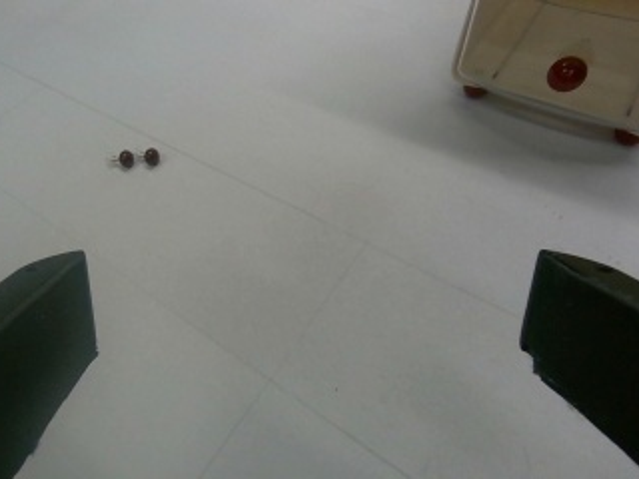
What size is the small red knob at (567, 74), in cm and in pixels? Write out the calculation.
True span ≈ 1.7 cm
Edges: (567, 56), (567, 90)
Span in the image = 90 - 56 = 34 px
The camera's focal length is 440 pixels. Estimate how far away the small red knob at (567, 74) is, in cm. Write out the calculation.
Depth = focal length · true span / span in the image = 440 · 1.7 / 34 = 22.0 cm
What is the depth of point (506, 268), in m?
0.23
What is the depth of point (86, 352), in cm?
8.6
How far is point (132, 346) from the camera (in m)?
0.23
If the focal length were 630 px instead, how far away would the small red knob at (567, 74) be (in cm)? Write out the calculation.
Depth = focal length · true span / span in the image = 630 · 1.7 / 34 = 31.5 cm
